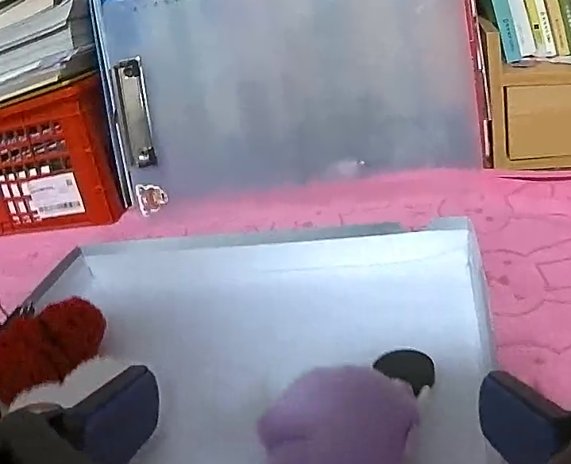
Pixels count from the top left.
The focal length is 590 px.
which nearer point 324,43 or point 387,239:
Point 387,239.
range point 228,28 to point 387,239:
24.7 centimetres.
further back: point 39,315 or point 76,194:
Point 76,194.
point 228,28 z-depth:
50.6 centimetres.
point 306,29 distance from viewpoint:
50.0 centimetres.
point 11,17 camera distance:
49.9 centimetres.
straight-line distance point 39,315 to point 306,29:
32.5 centimetres.
